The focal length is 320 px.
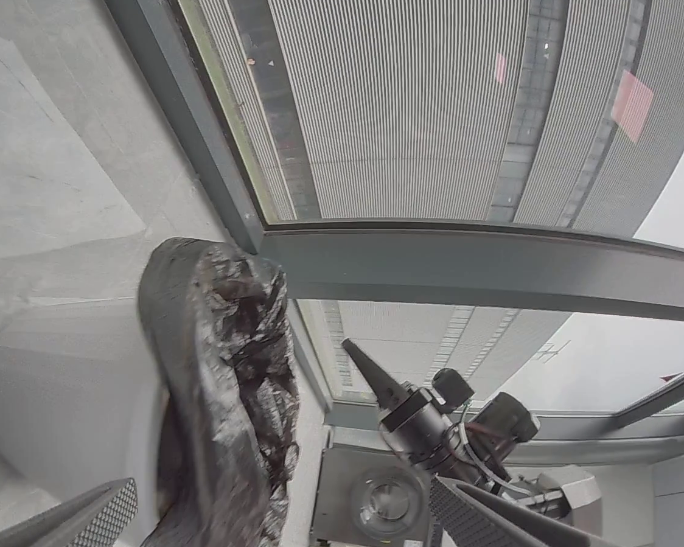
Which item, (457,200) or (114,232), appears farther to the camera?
(457,200)

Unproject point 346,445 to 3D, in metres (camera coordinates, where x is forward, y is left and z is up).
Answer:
(1.981, -0.065, -1.175)

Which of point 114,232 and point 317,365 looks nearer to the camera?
point 114,232

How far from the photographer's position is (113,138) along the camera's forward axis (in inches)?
12.86

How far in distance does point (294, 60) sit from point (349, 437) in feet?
7.126

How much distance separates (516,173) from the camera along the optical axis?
1.849 ft

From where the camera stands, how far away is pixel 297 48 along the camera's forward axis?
427 millimetres

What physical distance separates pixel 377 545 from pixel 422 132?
2058mm

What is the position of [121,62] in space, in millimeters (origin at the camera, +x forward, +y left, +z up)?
(326, 277, 303)

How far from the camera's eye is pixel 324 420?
188.9 centimetres

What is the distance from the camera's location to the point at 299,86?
0.476 meters

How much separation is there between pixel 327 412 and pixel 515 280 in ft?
5.283

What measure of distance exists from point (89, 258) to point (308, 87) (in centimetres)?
40.9

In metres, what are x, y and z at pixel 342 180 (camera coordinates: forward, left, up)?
(0.623, -0.004, 0.183)

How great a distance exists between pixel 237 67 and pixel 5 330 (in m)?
0.484

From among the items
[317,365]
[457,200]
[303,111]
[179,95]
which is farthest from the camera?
[317,365]

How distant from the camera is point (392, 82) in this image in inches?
18.21

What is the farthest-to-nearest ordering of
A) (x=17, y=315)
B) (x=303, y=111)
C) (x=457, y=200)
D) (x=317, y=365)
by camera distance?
(x=317, y=365) > (x=457, y=200) > (x=303, y=111) > (x=17, y=315)

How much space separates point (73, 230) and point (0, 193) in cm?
9.4

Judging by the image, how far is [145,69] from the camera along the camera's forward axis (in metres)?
0.367

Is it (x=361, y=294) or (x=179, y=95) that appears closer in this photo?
(x=179, y=95)

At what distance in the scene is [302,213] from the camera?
0.701m

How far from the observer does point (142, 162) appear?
0.386 metres
